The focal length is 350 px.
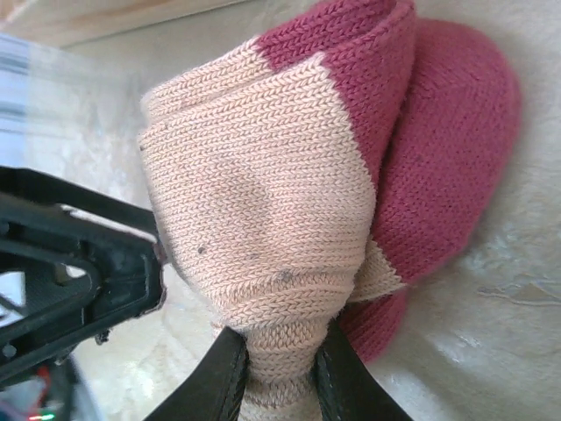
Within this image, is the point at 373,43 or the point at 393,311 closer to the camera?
the point at 373,43

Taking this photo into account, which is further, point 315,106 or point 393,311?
point 393,311

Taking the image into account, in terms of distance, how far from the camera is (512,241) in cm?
7.7

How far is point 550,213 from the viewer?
72 mm

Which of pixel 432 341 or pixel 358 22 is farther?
pixel 432 341

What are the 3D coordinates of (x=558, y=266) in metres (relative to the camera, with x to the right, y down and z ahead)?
(0.058, 0.012, 0.071)

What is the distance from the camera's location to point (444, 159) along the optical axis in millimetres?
77

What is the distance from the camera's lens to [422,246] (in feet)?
0.265

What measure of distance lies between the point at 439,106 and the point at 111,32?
9.88 inches

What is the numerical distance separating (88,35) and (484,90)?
0.300 m

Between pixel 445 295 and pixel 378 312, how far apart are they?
0.018 m

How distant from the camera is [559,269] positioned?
0.234ft

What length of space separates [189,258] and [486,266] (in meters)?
0.070

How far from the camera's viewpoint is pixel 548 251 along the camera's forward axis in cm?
7.3

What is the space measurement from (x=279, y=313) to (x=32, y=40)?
0.415 meters

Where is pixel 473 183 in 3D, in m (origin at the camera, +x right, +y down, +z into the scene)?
(0.044, -0.005, 0.077)

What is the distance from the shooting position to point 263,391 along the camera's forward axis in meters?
0.074

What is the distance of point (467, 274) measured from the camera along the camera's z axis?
0.275ft

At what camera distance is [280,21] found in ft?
0.425

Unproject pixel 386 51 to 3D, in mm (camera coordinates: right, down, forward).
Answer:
(21, -31, 67)

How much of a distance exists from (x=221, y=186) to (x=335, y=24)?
40mm
